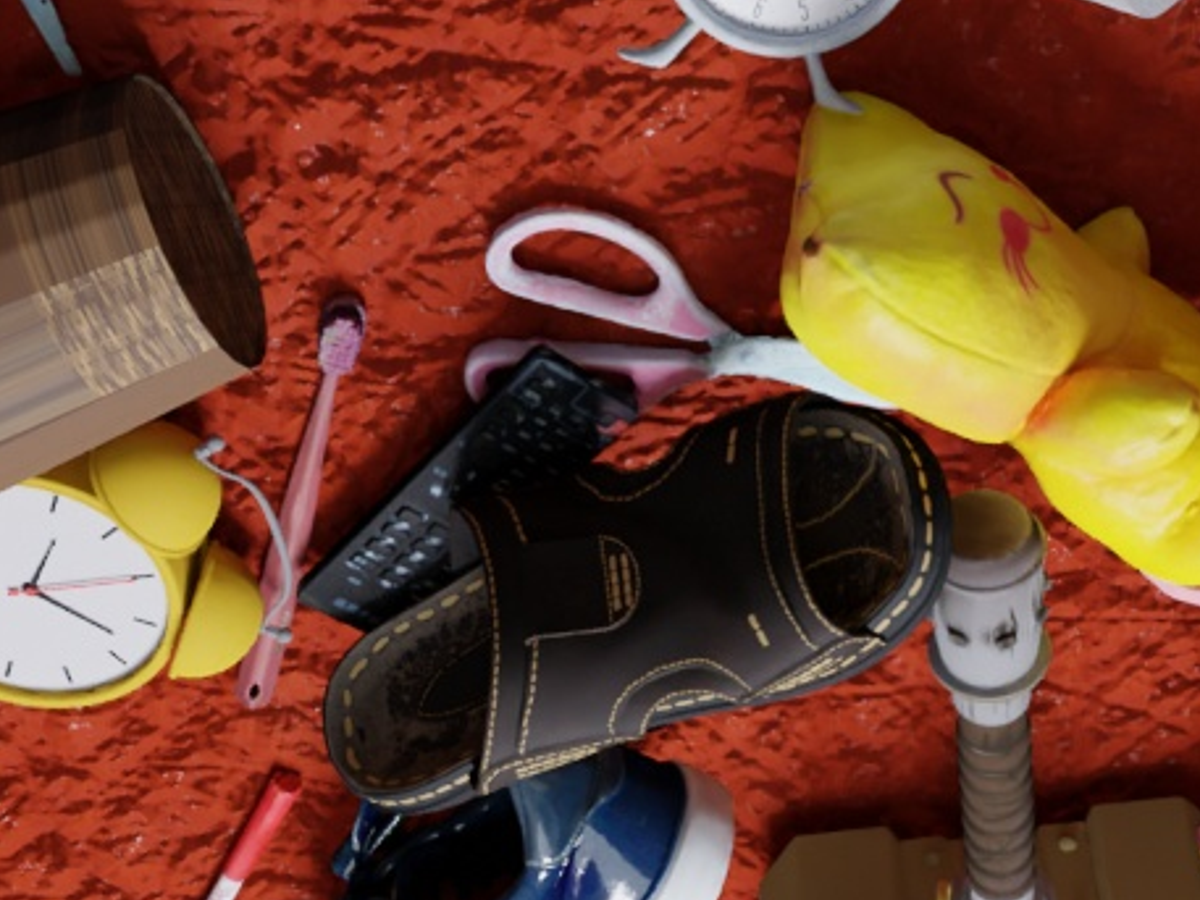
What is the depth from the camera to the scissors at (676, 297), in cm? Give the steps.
Edge pixels: (467, 383), (892, 403)
True span across the view ≈ 14.7 cm
Span in pixels = √((892 − 467)² + (403 − 383)²) = 425 px
Focal length ≈ 2410 px
Depth = focal length × true span ÷ span in pixels = 2410 × 14.7 ÷ 425 = 83.4 cm
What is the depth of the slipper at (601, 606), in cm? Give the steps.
Edge pixels: (323, 701), (949, 495)
True span across the view ≈ 21.8 cm
Span in pixels = √((949 − 323)² + (701 − 495)²) = 659 px
Depth = focal length × true span ÷ span in pixels = 2410 × 21.8 ÷ 659 = 79.7 cm
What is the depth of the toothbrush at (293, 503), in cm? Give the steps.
Edge pixels: (350, 293), (249, 710)
True span across the view ≈ 15.6 cm
Span in pixels = √((350 − 249)² + (710 − 293)²) = 429 px
Depth = focal length × true span ÷ span in pixels = 2410 × 15.6 ÷ 429 = 87.6 cm
